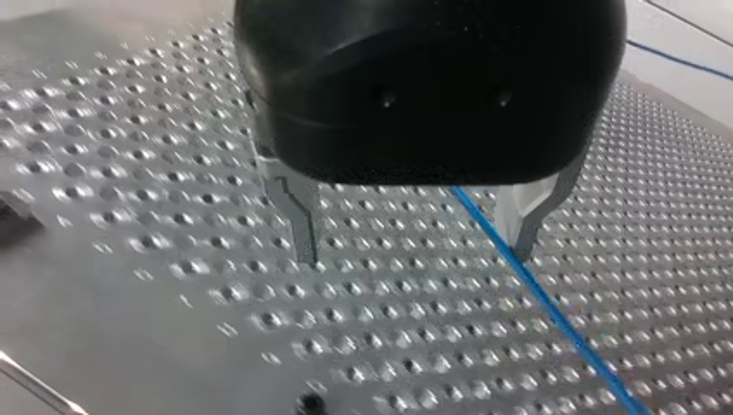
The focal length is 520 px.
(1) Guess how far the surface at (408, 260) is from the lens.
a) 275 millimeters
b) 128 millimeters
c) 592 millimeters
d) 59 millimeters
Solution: a
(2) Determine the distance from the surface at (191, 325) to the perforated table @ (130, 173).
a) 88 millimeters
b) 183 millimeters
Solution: a
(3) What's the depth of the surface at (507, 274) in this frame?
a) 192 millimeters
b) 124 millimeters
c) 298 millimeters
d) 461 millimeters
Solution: c
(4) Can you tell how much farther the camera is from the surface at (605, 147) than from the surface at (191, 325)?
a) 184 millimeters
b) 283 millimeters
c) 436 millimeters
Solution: b
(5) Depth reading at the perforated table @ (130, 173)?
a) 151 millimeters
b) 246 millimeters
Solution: b
